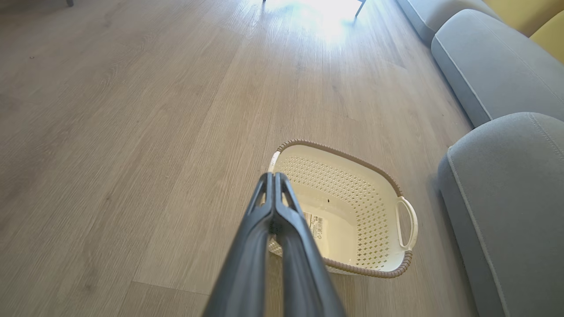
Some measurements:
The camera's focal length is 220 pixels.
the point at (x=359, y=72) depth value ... 41.1 in
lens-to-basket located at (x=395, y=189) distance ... 18.5 in
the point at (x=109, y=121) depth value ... 21.4 in
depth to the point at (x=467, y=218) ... 21.8 in
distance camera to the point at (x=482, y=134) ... 22.7 in
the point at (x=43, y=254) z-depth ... 14.3 in
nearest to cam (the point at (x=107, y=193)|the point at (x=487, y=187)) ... the point at (x=107, y=193)
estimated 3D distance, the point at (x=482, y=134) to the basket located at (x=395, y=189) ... 14.1 in
